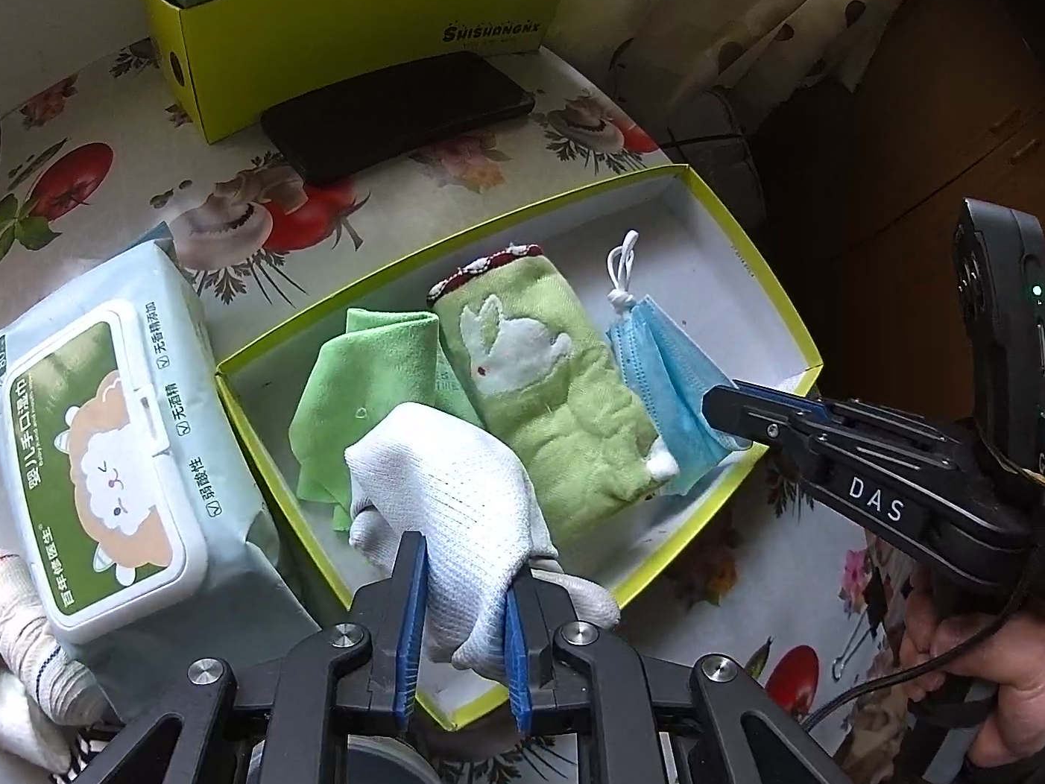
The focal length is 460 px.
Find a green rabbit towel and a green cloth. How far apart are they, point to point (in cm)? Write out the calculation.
Green rabbit towel: at (543, 385), depth ≈ 16.6 cm
Green cloth: at (372, 393), depth ≈ 15.3 cm
Offset across the image ≈ 6.1 cm
Depth offset = 16.6 − 15.3 = 1.3 cm
Straight-line distance = √(offset across the image² + depth offset²) = √(6.1² + 1.3²) = 6.2 cm
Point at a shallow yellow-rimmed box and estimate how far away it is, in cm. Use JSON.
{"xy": [709, 272], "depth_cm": 24.4}
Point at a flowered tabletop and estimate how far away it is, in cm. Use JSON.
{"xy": [111, 176], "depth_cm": 18.4}
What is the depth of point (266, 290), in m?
0.189
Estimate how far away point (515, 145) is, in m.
0.241
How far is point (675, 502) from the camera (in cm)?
19.5
